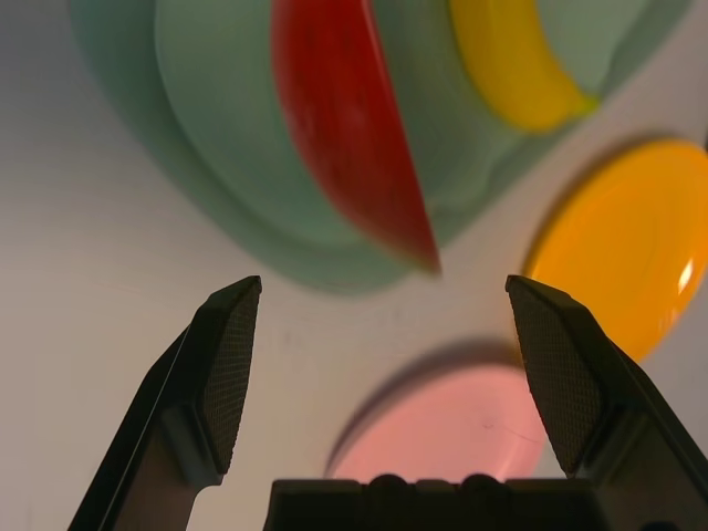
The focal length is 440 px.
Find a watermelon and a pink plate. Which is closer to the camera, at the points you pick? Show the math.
Watermelon: pixel (342, 123), depth: about 21.1 cm
Pink plate: pixel (453, 426), depth: about 32.2 cm
Comparison: 21.1 < 32.2
Closer to the camera: watermelon
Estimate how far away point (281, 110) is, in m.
0.198
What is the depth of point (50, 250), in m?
0.186
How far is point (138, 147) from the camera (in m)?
0.184
